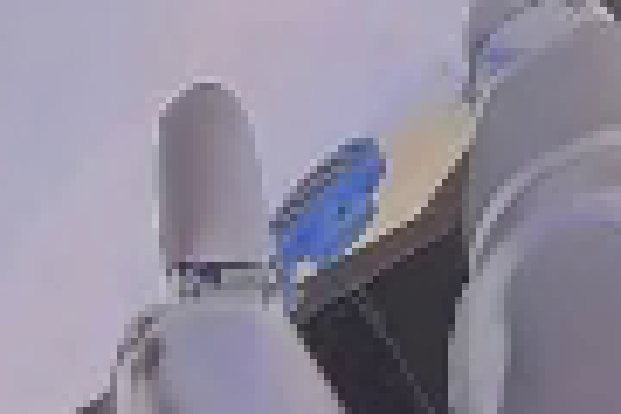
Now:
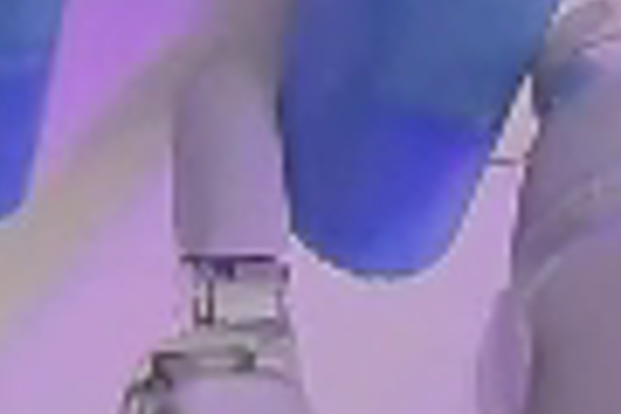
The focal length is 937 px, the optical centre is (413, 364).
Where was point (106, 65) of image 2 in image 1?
out of view
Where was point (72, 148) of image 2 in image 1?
out of view
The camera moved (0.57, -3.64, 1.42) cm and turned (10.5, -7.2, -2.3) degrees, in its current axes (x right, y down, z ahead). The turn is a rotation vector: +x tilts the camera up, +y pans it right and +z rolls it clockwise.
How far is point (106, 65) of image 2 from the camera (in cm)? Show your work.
Same point in image 1: out of view, so can't triangulate
Estimated depth ~ 11.8 cm
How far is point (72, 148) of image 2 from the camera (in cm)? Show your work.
Same point in image 1: out of view, so can't triangulate
Estimated depth ~ 12.5 cm
